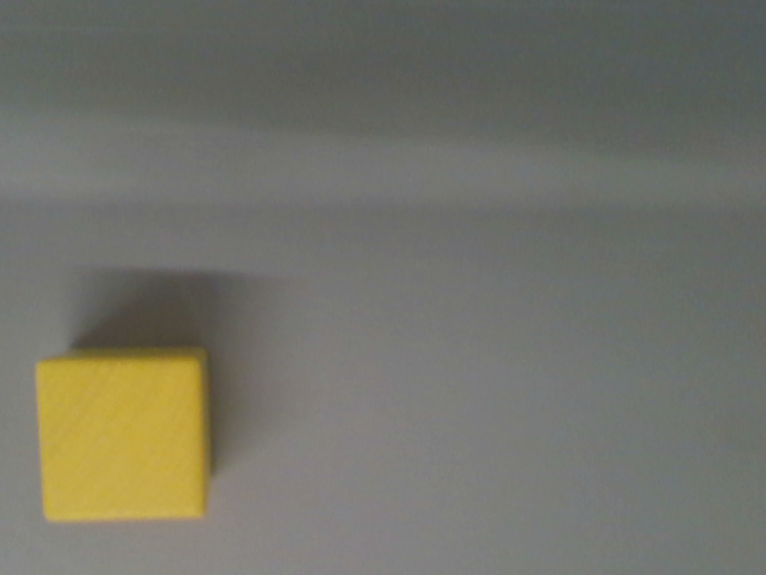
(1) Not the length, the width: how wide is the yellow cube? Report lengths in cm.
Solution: 4.5 cm wide.
